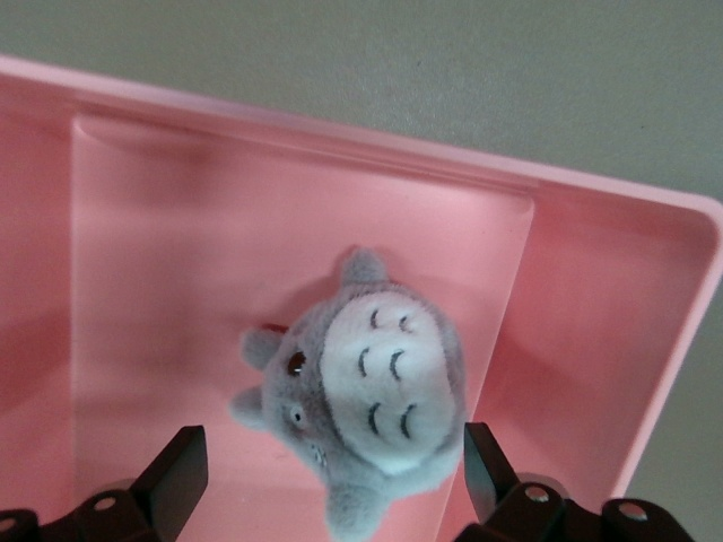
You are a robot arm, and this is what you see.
1. Suppose you trimmed away the right half of the picture. Would most of the pink bin located at (x=172, y=220) remain?
Yes.
2. After a left-right mirror of this image, would the part of the pink bin located at (x=172, y=220) sit in the right or left half?
Right.
